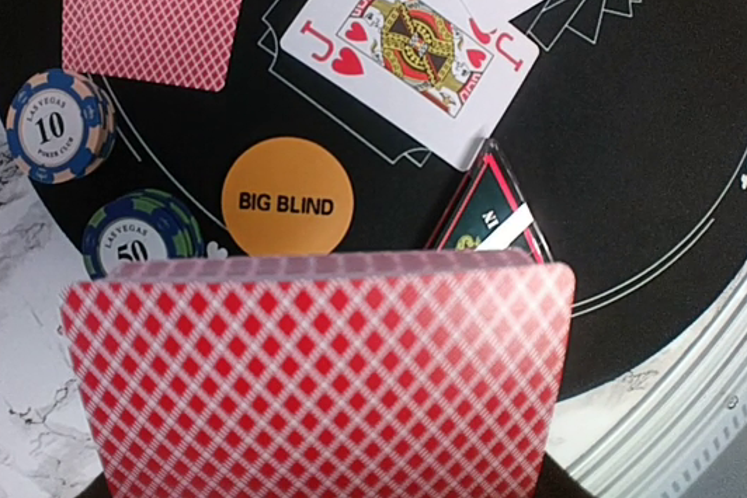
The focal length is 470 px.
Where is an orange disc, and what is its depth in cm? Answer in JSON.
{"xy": [285, 191], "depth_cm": 17.4}
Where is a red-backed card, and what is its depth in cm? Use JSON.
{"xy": [369, 382], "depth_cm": 5.2}
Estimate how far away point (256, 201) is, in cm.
17.4
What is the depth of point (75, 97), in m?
0.15
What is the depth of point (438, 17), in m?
0.17
